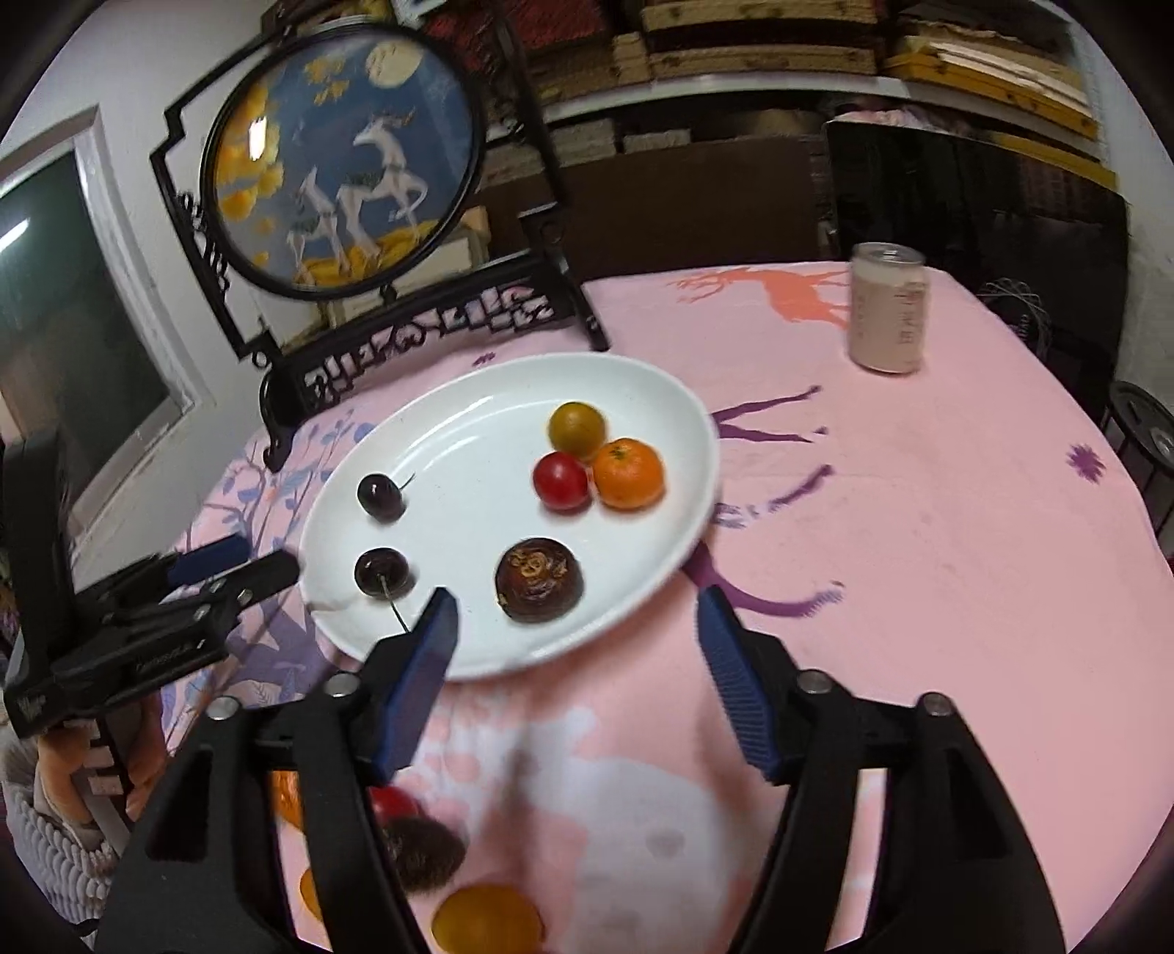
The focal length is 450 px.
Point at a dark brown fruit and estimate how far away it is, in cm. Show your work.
Position in the image: (539, 579)
Edge pixels: (496, 594), (579, 567)
Span in the image = √((579 - 496)² + (594 - 567)²) = 87 px
Physical span ≈ 3.9 cm
Distance from the camera = focal length × physical span / span in the image = 450 × 3.9 / 87 = 20.2 cm
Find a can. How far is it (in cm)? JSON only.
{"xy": [888, 309], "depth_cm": 24.1}
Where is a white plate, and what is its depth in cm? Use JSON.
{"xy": [469, 434], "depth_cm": 33.0}
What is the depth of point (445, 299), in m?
0.417
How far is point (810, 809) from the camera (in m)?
0.040
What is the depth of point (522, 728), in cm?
16.9
